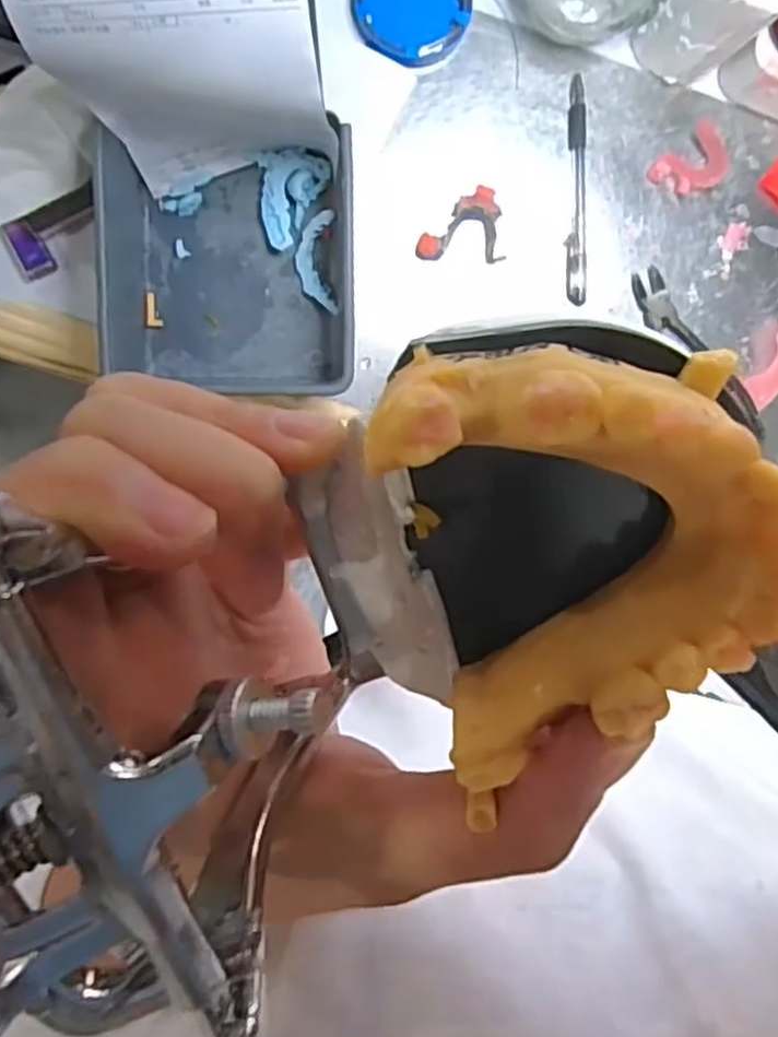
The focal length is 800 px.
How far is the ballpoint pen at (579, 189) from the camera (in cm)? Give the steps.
Opposite edges: (576, 73), (575, 306)
True span across the line of sight ≈ 16.7 cm
Apparent span = sqrt((576 - 575)^2 + (306 - 73)^2) = 233 px
Distance from the camera = focal length * true span / apparent span = 800 * 16.7 / 233 = 57.3 cm
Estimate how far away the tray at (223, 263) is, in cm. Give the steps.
Opposite edges: (329, 115), (329, 396)
True span across the line of sight ≈ 18.7 cm
Apparent span = 396 - 115 = 281 px
Distance from the camera = focal length * true span / apparent span = 800 * 18.7 / 281 = 53.2 cm
